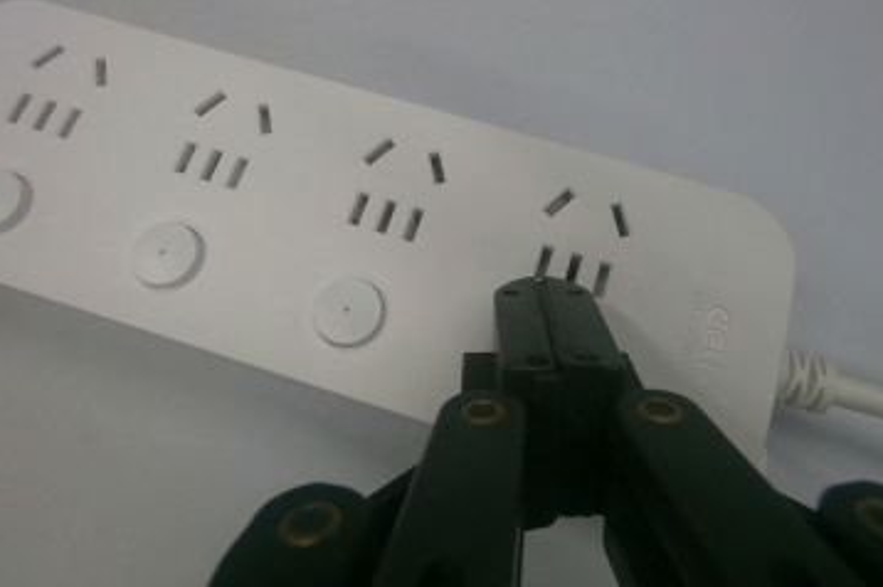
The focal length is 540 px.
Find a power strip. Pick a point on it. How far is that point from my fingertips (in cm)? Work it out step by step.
Where the fingertips would meet: at (522, 322), depth ≈ 11.2 cm
Power strip: at (275, 215), depth ≈ 11.6 cm
Ahead = object depth − fingertip depth = 11.6 − 11.2 = 0.4 cm
Right of the fingertips ≈ -5.3 cm
Down from the fingertips ≈ -2.3 cm
Straight-line distance = √(ahead² + right² + down²) = √(0.4² + (-5.3)² + (-2.3)²) = 5.8 cm
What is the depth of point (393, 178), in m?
0.12
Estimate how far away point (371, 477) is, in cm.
13.3
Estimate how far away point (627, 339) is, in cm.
10.9
